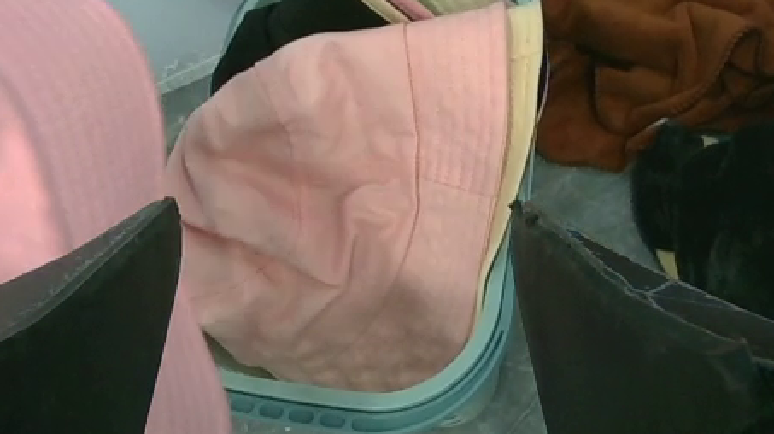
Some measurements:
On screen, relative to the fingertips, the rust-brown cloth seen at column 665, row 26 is higher.
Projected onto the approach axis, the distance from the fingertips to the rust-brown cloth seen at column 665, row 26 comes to 28.5 cm.
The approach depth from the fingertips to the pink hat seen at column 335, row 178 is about 13.4 cm.
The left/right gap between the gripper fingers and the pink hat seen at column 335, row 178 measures 0.6 cm to the left.
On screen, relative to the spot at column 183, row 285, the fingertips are higher.
